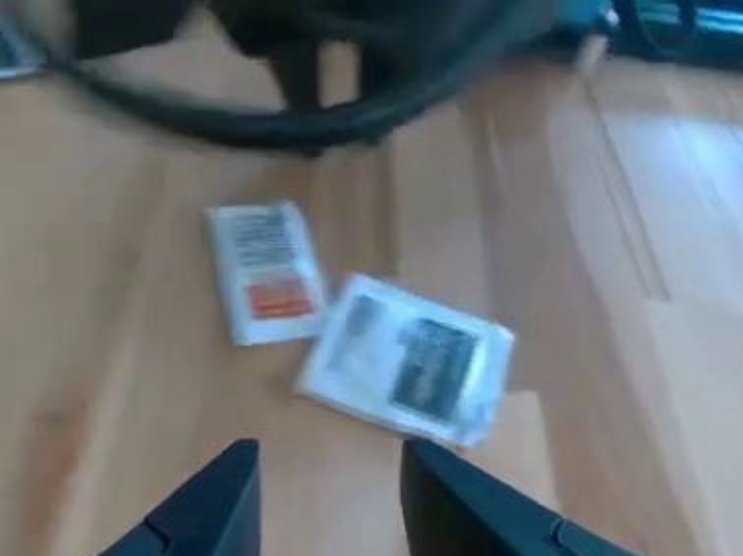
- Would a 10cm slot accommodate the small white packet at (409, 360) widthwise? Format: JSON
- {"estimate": true}
